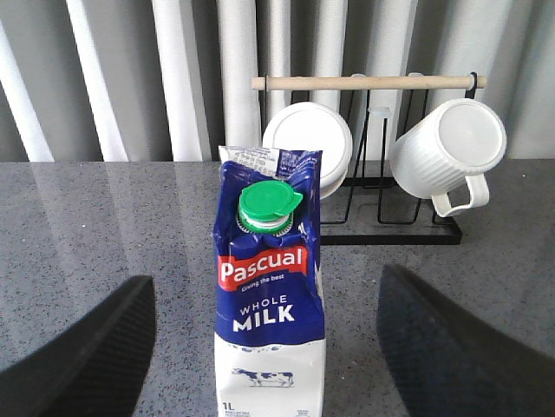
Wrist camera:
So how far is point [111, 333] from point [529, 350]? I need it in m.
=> 0.074
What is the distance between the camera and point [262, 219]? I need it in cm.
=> 21.8
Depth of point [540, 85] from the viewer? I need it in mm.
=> 627
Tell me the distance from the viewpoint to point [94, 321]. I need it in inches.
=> 3.2
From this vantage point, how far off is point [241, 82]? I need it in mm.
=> 563
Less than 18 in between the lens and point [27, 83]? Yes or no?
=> no
